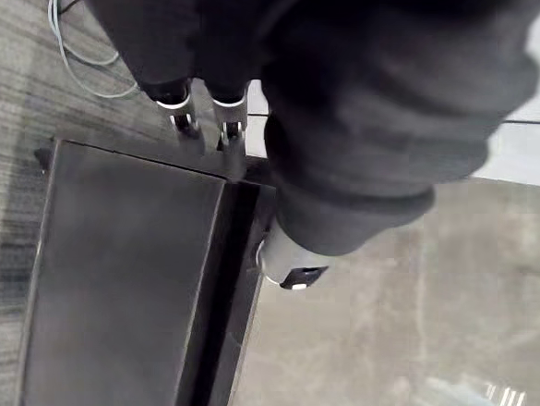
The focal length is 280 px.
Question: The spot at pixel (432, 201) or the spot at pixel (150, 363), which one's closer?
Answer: Closer: the spot at pixel (432, 201)

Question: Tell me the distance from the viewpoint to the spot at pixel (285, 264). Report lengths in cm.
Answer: Close to 10.7 cm.

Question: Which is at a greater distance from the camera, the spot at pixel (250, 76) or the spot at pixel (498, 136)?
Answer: the spot at pixel (498, 136)

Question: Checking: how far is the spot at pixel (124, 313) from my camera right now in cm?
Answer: Looks like 18.3 cm.

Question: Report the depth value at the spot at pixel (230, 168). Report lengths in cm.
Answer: Approximately 14.2 cm.

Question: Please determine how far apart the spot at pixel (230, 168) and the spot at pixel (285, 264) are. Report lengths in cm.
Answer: About 6.0 cm.

